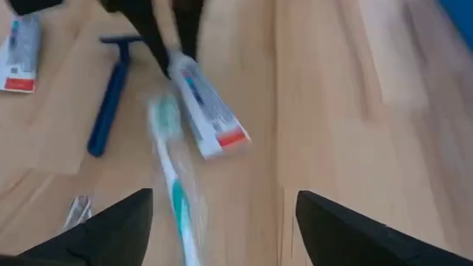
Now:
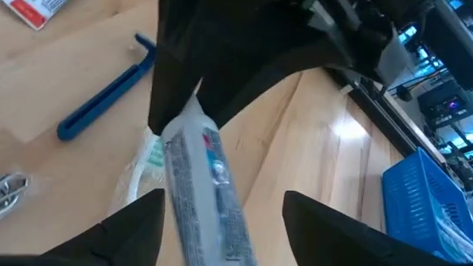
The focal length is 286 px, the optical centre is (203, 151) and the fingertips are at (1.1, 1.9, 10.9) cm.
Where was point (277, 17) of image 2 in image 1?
out of view
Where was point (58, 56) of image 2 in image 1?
[58, 99]
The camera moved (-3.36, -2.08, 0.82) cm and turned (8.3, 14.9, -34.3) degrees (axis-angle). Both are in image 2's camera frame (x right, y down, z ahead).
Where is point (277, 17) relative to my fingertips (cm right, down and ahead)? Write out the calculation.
Match in image 1: out of view, so can't triangulate
Estimated depth ≈ 12.3 cm
Right of the camera = (x − centre x) × depth / focal length = (277 − 203) × 12.3 / 286 = 3.2 cm
Down from the camera = (y − centre y) × depth / focal length = (17 − 151) × 12.3 / 286 = -5.8 cm
Offset = (right, down, depth) − fingertips = (3.2, -5.8, 12.3) − (1.1, 1.9, 10.9) = (2.1, -7.7, 1.4) cm
Would closing now pinch that exact spot? no
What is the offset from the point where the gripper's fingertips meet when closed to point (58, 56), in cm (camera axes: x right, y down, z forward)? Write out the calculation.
Match in image 1: (58, 99)
Lens distortion: small
With the camera's turn undone = (58, 99) rotated by (-8.3, -14.9, 34.3) degrees = (15, 30)
Disparity in x = 15 − 58 = -43 px
Pixels from centre = 15 − 203 = -188 px
Depth = (focal length × move right − pixels from centre × move ahead) / disparity = (286 × (-3.36) − (-188) × 0.82) / (-43) = (-960.96 − (-154.16)) / (-43) = -806.8 / (-43) = 18.8 cm
Right of the camera = (x − centre x) × depth / focal length = (58 − 203) × 18.8 / 286 = -9.5 cm
Down from the camera = (y − centre y) × depth / focal length = (56 − 151) × 18.8 / 286 = -6.2 cm
Offset = (right, down, depth) − fingertips = (-9.5, -6.2, 18.8) − (1.1, 1.9, 10.9) = (-10.6, -8.1, 7.9) cm
Would closing now pinch that exact spot? no
